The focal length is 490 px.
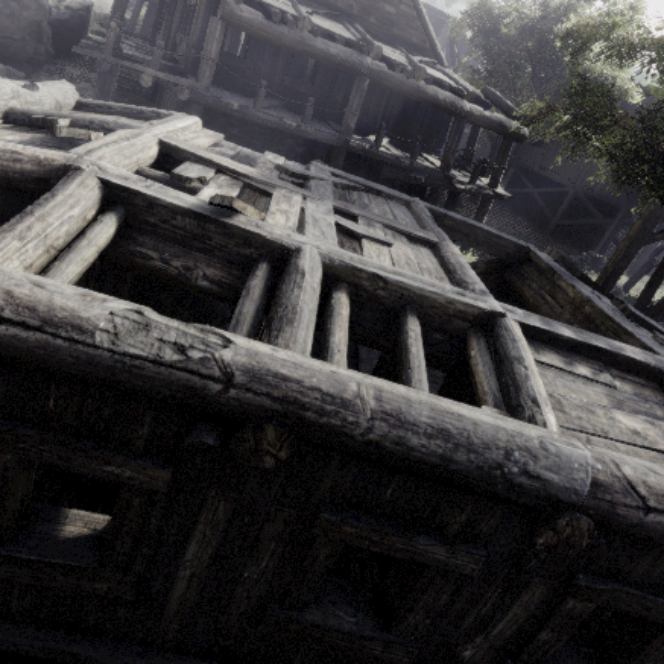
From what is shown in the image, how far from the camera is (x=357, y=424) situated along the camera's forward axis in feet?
10.2

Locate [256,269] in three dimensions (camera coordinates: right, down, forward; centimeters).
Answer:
(-73, -60, 462)

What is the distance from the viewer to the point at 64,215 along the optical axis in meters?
3.92

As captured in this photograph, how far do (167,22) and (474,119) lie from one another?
14712 millimetres

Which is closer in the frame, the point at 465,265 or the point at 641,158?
the point at 465,265

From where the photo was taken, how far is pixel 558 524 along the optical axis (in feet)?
11.5

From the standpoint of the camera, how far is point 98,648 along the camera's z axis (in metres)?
3.99

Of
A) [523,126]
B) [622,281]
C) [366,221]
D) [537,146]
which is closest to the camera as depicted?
[366,221]

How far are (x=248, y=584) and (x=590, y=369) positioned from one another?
402 centimetres

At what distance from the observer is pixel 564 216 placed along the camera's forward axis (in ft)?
104

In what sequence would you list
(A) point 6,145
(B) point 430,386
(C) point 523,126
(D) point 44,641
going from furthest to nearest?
1. (C) point 523,126
2. (B) point 430,386
3. (A) point 6,145
4. (D) point 44,641

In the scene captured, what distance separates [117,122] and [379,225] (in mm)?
3836

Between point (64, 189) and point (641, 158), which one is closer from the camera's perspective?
point (64, 189)

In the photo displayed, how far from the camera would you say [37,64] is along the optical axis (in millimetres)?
18009

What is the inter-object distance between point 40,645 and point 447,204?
2035 cm

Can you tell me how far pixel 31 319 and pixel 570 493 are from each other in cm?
365

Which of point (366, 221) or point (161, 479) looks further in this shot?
point (366, 221)

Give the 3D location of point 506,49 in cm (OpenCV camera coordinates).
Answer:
(948, -1544, 2659)

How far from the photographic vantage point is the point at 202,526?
11.7ft

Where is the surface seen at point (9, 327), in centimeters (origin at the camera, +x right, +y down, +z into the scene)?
(-185, -3, 272)

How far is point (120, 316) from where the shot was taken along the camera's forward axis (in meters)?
2.94

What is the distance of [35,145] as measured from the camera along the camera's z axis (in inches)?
214

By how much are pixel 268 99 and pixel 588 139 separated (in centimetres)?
1094
